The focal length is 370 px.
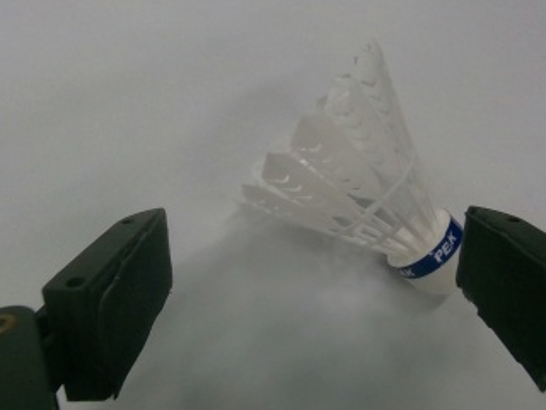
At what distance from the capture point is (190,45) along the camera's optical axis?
163mm

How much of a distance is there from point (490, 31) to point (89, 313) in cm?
23.5

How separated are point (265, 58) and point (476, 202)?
0.364ft

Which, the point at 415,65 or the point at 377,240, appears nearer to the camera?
the point at 377,240

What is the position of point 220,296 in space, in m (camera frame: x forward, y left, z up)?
(0.122, 0.017, -0.030)

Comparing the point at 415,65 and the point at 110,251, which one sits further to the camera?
the point at 415,65

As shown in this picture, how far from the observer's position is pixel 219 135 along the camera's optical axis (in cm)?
14.7

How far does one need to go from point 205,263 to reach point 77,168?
5.8 cm

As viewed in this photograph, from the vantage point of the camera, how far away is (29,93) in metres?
0.141

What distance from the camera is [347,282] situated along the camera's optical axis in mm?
131

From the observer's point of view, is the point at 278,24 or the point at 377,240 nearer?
the point at 377,240

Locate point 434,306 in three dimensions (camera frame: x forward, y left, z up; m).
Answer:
(0.132, -0.058, -0.037)

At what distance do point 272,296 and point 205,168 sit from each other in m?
0.053

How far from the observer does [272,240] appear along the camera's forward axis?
13.3cm

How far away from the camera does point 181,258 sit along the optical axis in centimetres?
12.5

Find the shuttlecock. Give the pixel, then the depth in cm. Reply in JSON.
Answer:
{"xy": [360, 205], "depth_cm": 10.6}

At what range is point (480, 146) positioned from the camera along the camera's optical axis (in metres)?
0.167

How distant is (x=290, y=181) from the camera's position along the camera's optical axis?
9.8cm
